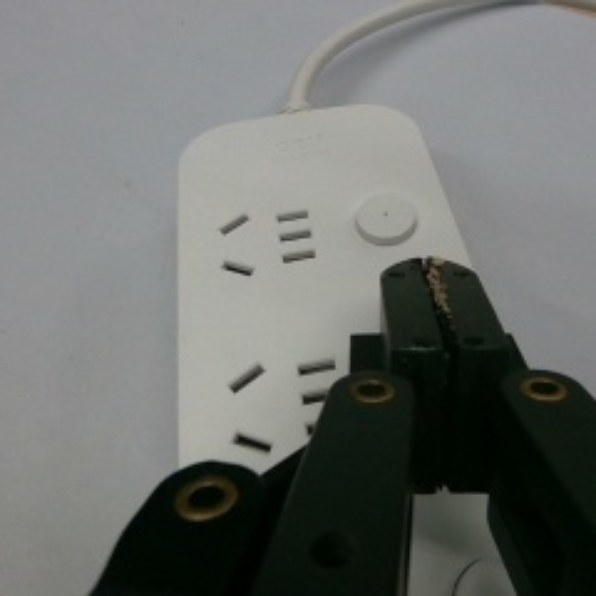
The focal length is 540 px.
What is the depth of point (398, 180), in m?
0.14
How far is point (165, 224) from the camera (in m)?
0.18
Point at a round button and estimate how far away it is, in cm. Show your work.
Pixel: (386, 219)
Endpoints: (356, 219), (415, 219)
Span in the image = 415 − 356 = 59 px
Actual span ≈ 1.4 cm
Distance = focal length × actual span ÷ span in the image = 540 × 1.4 ÷ 59 = 12.8 cm
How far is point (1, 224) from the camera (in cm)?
17.8
